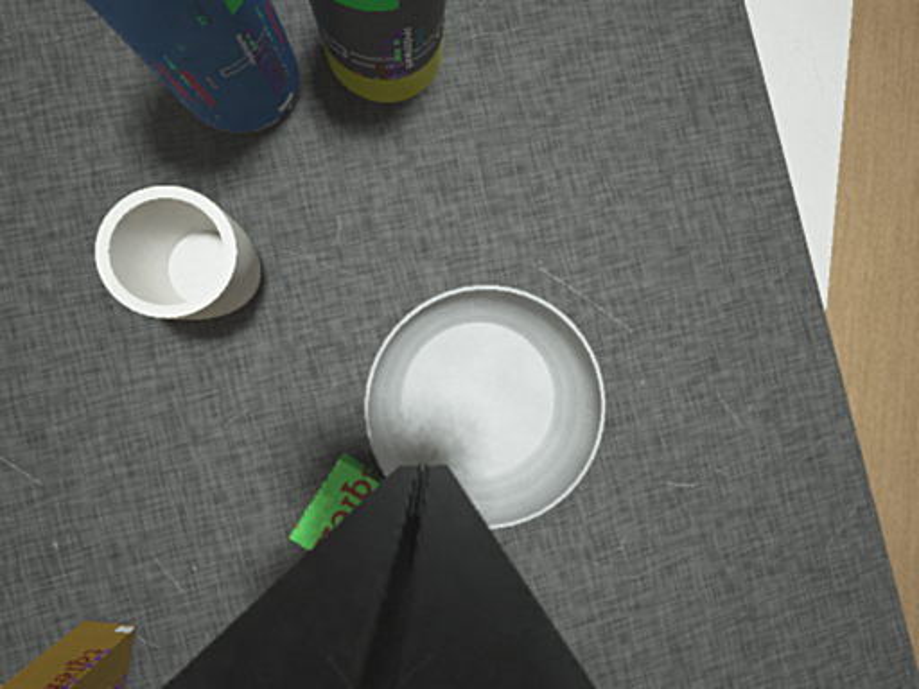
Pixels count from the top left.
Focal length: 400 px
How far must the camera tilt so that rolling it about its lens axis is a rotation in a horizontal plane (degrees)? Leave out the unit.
5
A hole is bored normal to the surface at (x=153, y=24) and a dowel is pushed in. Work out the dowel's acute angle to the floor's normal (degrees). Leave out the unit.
90
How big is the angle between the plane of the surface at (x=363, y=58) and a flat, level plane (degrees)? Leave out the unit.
90
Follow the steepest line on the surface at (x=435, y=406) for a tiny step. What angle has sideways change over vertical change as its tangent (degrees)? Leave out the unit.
90
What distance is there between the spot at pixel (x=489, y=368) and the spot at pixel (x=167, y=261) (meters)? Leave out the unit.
0.14
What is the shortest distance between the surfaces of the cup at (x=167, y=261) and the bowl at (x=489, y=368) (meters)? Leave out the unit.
0.06
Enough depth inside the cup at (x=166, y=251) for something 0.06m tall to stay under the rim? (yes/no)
No.
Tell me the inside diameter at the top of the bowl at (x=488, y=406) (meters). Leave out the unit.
0.09
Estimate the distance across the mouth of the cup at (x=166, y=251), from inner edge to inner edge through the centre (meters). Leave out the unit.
0.04
